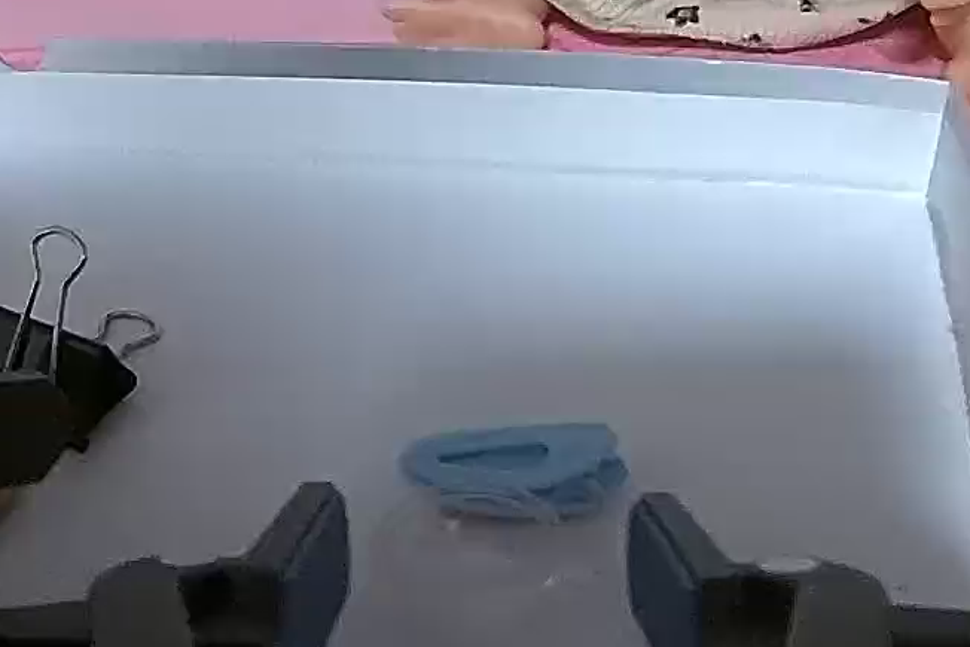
Would sliding the small blue clip seen at (549, 475) a little rightward in the image bring it nearer to the black binder clip seen at (85, 366)?
no

Which way does the black binder clip seen at (85, 366) slide in the picture if it's pulled away from the small blue clip seen at (549, 475), right or left?
left

